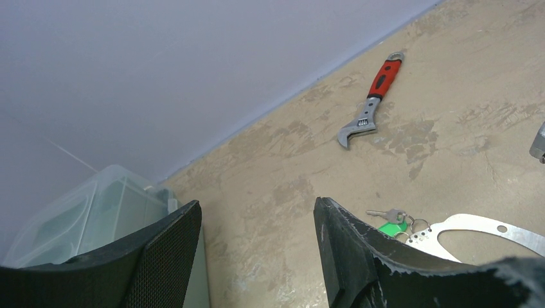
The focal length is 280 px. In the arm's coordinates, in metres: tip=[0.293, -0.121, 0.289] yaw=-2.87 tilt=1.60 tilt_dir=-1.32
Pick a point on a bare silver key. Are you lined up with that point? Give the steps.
Bare silver key: at (394, 215)
Going straight down, the gripper lands: below the picture
Error right in the picture ≈ 0.059 m
Error up in the picture ≈ 0.120 m
Picture right, in the arm's axes = (cos(yaw), sin(yaw)) = (cos(-2.87), sin(-2.87)) = (-0.963, -0.268)
Picture up, in the arm's axes = (-sin(yaw), cos(yaw)) = (0.268, -0.963)
Move = error right × picture right + error up × picture up = 0.059 × (-0.963, -0.268) + 0.120 × (0.268, -0.963) = (-0.025, -0.131) m
Target = tip + move = (0.293, -0.121) + (-0.025, -0.131) = (0.268, -0.252) m
Distance to move = √((-0.025)² + (-0.131)²) = 0.133 m
Lined up (within 0.02 m)? 0.133 ≥ 0.02, so no
